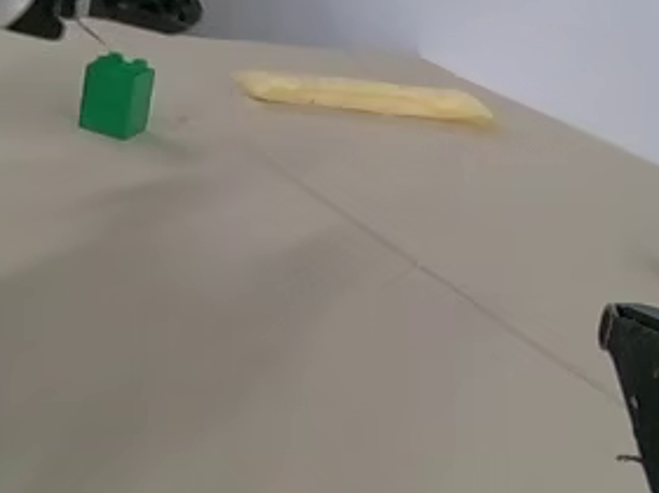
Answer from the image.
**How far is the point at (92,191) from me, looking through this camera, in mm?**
431mm

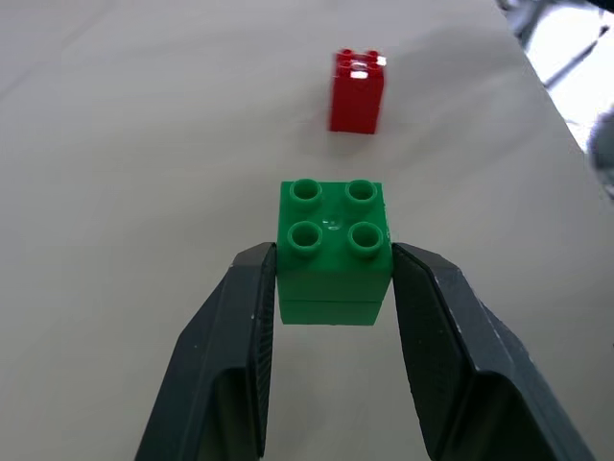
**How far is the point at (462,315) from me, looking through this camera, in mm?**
65mm

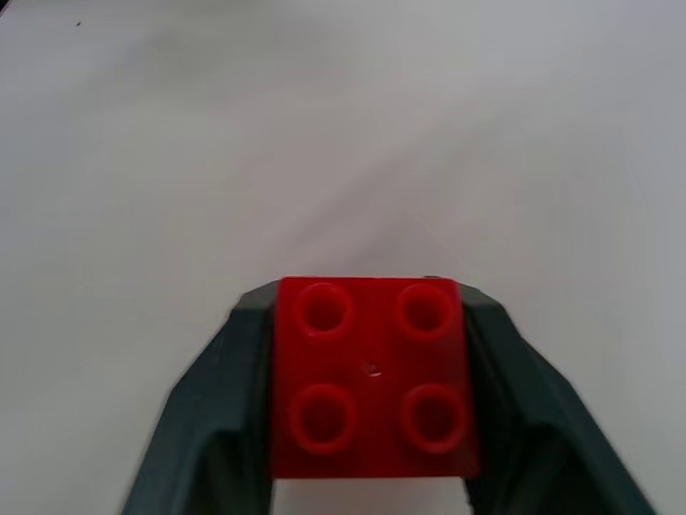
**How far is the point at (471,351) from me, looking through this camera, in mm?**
68mm

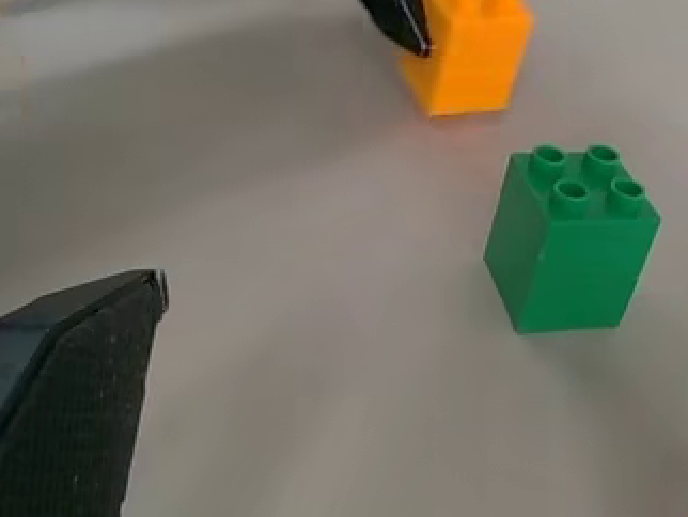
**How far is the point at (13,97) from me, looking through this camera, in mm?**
290mm

